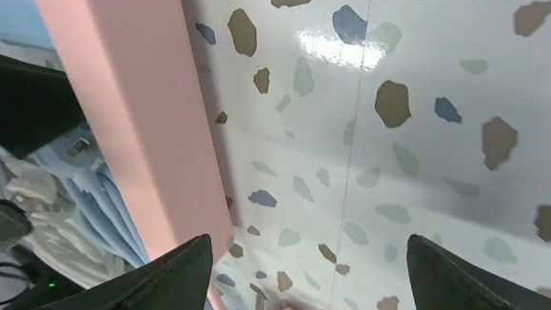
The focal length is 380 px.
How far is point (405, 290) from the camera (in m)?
0.199
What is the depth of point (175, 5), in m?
0.148
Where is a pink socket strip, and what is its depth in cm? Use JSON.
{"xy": [112, 18], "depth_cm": 12.7}
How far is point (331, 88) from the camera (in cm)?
15.4
